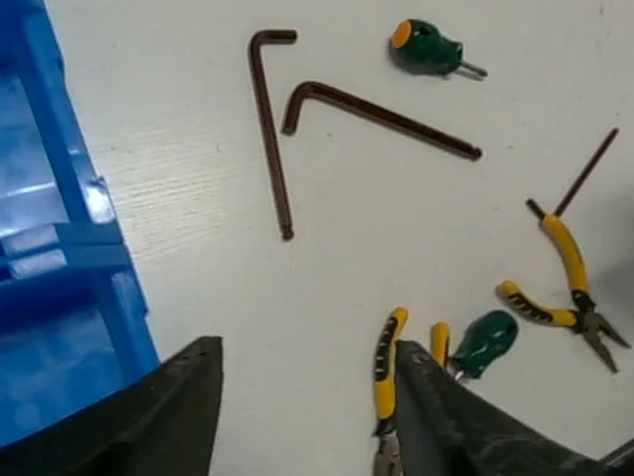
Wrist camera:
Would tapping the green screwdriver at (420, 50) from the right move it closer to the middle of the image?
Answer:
Yes.
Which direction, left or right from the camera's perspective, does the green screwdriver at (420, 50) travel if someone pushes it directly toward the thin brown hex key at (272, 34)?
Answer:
Left.
